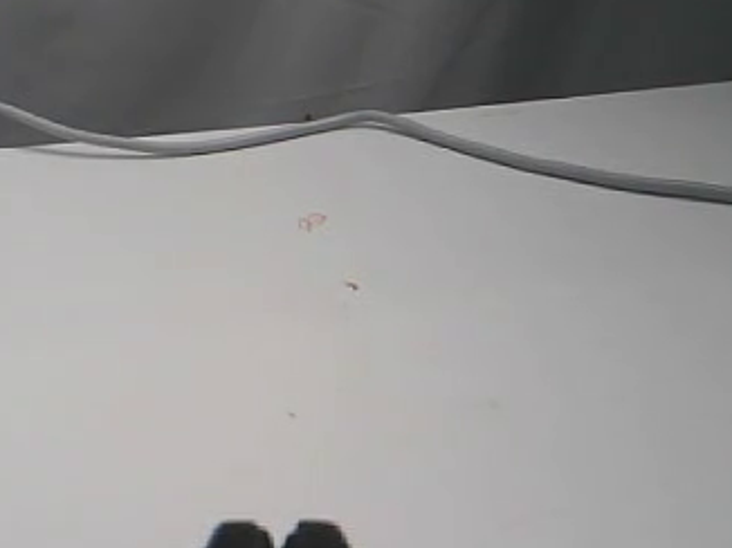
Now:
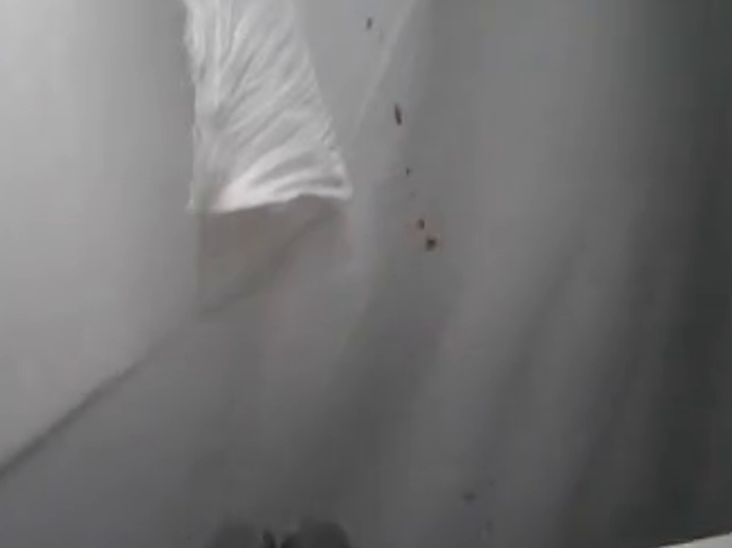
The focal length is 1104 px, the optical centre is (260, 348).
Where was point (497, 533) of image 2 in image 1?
hidden
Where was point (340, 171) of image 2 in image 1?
out of view
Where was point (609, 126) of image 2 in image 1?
out of view
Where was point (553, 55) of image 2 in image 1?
out of view
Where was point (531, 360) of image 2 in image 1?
out of view
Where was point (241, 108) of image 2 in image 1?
out of view
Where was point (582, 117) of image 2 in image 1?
out of view
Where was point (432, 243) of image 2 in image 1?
out of view
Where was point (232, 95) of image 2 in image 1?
out of view
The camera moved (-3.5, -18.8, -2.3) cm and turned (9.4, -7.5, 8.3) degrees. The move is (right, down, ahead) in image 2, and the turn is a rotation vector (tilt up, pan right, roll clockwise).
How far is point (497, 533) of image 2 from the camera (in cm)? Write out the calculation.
Match in image 1: hidden, so can't triangulate
Depth ≈ 100.9 cm
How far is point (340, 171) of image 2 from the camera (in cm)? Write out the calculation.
Match in image 1: out of view, so can't triangulate
Depth ≈ 82.8 cm
